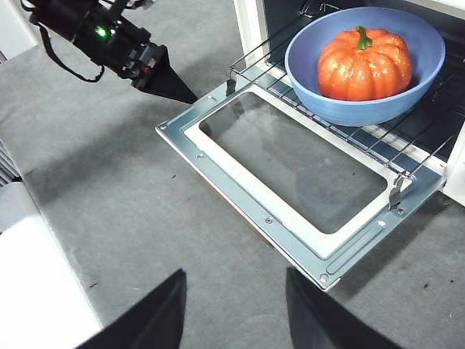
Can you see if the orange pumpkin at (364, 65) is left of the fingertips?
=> no
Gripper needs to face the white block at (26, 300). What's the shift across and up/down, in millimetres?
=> 225 mm left and 179 mm down to line up with the white block at (26, 300).
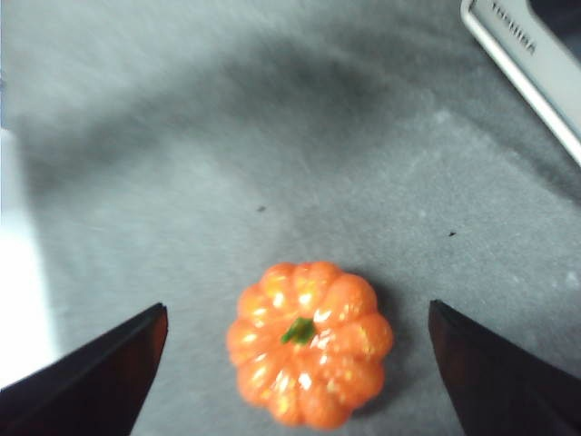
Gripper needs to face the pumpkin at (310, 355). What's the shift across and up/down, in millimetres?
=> 5 mm right and 59 mm down to line up with the pumpkin at (310, 355).
